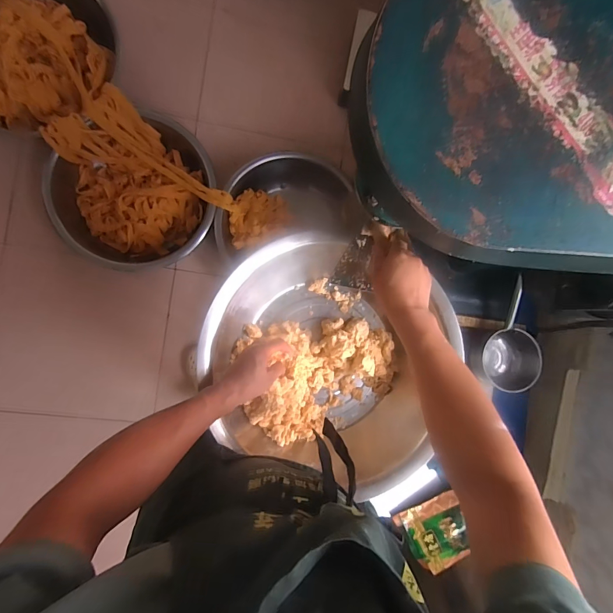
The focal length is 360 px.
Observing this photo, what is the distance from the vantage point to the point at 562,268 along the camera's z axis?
0.421 m

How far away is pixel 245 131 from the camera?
60.50 inches

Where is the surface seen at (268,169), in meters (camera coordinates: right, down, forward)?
(-0.134, -0.487, 1.293)

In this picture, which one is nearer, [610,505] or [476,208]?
[476,208]

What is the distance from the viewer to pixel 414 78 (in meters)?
0.323

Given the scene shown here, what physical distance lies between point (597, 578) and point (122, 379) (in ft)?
4.871

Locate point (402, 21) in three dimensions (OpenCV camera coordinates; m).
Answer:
(0.084, -0.249, 0.317)

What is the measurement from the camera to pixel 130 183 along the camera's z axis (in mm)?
1298

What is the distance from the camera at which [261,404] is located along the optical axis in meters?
0.666

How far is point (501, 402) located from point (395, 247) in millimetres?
781

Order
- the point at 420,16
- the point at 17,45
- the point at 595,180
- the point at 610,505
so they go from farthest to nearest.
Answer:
1. the point at 17,45
2. the point at 610,505
3. the point at 595,180
4. the point at 420,16

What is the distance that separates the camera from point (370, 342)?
732 millimetres

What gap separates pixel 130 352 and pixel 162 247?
0.414m

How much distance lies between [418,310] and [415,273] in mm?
57

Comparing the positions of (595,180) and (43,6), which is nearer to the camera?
(595,180)

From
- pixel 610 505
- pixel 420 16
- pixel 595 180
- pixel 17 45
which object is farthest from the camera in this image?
pixel 17 45

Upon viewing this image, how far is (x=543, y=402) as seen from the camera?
0.999 meters

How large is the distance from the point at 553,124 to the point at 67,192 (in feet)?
4.599

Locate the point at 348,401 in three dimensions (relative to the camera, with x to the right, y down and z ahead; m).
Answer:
(0.088, 0.198, 0.754)

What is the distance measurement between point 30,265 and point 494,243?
155.6 centimetres

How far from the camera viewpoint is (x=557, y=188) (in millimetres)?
349

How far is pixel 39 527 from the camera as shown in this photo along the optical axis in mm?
330

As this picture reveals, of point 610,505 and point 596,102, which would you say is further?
point 610,505
